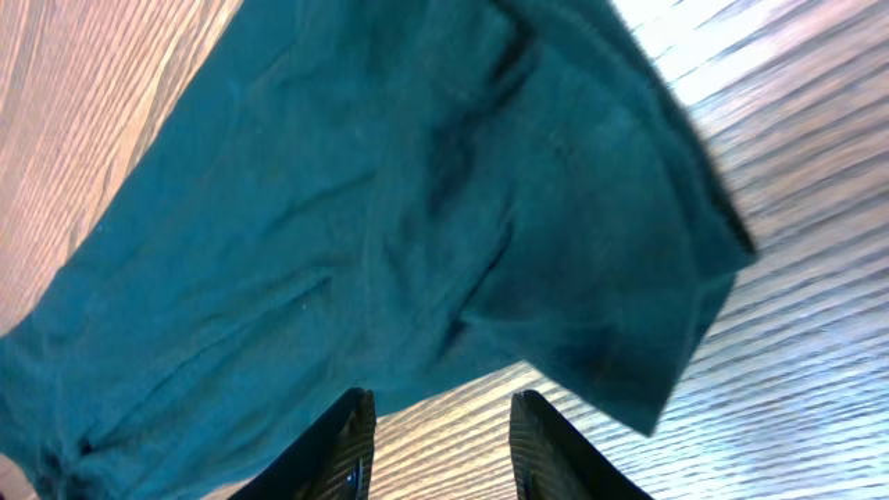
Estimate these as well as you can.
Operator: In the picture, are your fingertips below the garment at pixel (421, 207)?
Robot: Yes.
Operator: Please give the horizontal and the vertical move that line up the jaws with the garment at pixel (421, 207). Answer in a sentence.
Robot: For a straight-on approach to the garment at pixel (421, 207), shift the end effector 0.7 centimeters left and 1.9 centimeters up.
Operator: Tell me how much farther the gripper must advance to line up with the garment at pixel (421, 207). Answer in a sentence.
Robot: The forward distance from the fingertips along the tool axis to the garment at pixel (421, 207) is 7.4 centimeters.
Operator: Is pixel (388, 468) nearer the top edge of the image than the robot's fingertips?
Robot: No.
